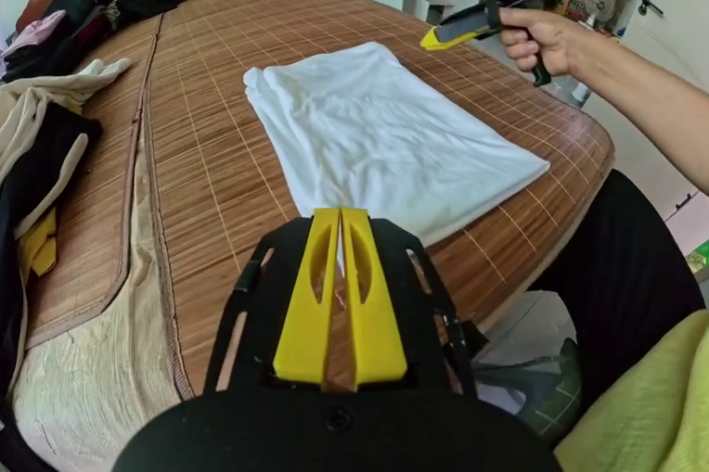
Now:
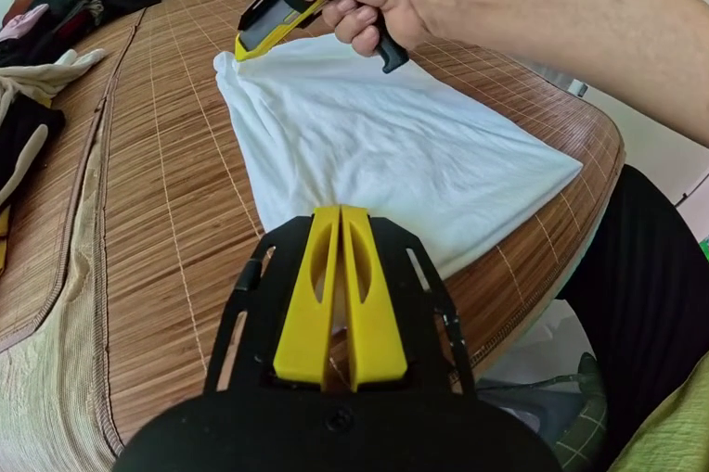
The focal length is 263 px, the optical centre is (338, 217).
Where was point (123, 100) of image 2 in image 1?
[160, 112]
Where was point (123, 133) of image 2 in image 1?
[166, 145]
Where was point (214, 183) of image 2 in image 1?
[254, 190]
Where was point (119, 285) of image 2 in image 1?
[181, 270]
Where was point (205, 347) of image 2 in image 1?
hidden
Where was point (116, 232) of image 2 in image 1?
[173, 229]
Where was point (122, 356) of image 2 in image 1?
[189, 321]
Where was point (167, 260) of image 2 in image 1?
[221, 249]
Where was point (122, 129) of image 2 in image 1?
[164, 140]
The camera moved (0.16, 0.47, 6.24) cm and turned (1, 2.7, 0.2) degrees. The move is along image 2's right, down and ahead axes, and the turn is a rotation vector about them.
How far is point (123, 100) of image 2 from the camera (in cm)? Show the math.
Match in image 1: (160, 112)
Lens distortion: too large to triangulate
Depth ≈ 29.0 cm
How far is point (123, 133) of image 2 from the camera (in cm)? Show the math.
Match in image 1: (166, 145)
Lens distortion: too large to triangulate
Depth ≈ 24.8 cm
